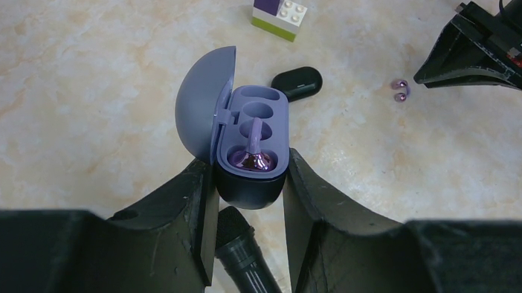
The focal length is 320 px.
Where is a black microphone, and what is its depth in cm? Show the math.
Position in the image: (239, 253)
Edge pixels: (222, 263), (259, 247)
Size in the image = sqrt((259 - 222)**2 + (263 - 247)**2) = 40 px
Physical size ~ 3.9 cm
Distance = focal length * physical size / size in the image = 320 * 3.9 / 40 = 31.2 cm
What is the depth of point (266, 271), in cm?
32.0
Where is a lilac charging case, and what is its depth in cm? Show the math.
Position in the image: (217, 111)
Edge pixels: (194, 64), (282, 186)
Size in the image = sqrt((282 - 194)**2 + (186 - 64)**2) = 150 px
Physical size ~ 6.0 cm
Distance = focal length * physical size / size in the image = 320 * 6.0 / 150 = 12.8 cm
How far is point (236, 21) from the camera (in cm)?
44.8
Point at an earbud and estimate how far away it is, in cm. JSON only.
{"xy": [398, 84], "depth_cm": 43.2}
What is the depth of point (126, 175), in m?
0.371
